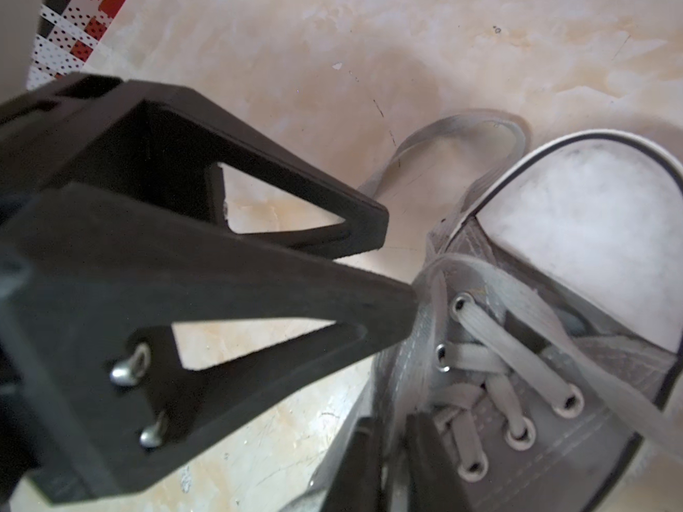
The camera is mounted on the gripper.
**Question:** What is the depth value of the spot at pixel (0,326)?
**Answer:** The spot at pixel (0,326) appears at a camera distance of 5.7 cm.

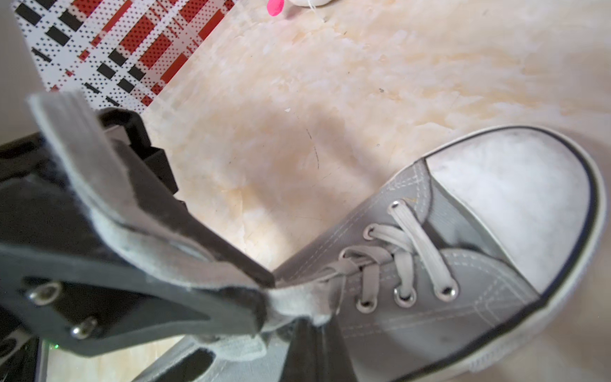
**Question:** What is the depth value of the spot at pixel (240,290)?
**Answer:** The spot at pixel (240,290) appears at a camera distance of 7.1 cm.

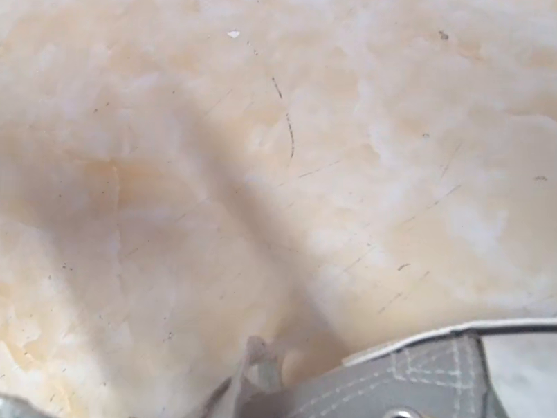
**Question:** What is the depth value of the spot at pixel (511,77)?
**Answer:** The spot at pixel (511,77) appears at a camera distance of 22.7 cm.

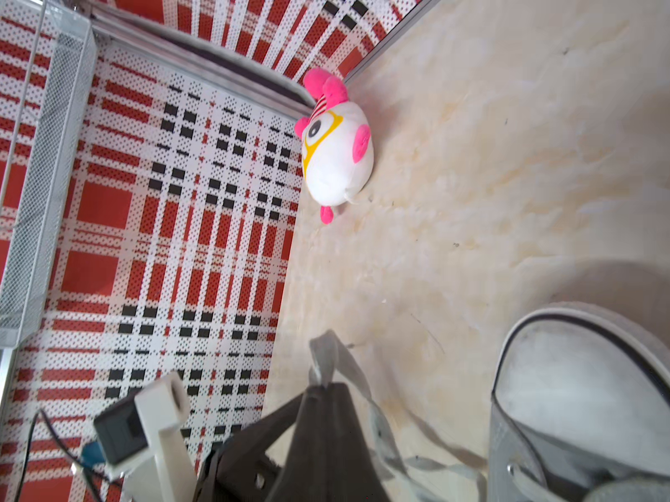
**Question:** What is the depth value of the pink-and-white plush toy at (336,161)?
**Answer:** The pink-and-white plush toy at (336,161) appears at a camera distance of 32.8 cm.

